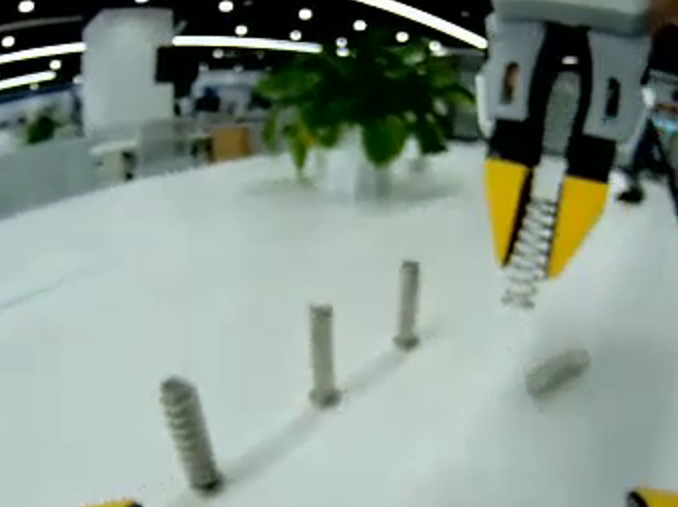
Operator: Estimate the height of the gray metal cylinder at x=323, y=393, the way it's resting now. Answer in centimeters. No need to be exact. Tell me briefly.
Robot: The gray metal cylinder at x=323, y=393 stands 6 centimeters high.
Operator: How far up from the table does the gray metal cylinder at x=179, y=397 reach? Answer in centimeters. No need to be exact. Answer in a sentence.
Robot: As it sits, the gray metal cylinder at x=179, y=397 is 6 centimeters tall.
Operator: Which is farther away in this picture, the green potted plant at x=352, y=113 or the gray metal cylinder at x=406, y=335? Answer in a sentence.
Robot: Out of the green potted plant at x=352, y=113 and the gray metal cylinder at x=406, y=335, the one further from the camera is the green potted plant.
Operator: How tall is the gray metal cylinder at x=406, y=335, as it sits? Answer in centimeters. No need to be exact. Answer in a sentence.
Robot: In this pose, the height of the gray metal cylinder at x=406, y=335 is 6 centimeters.
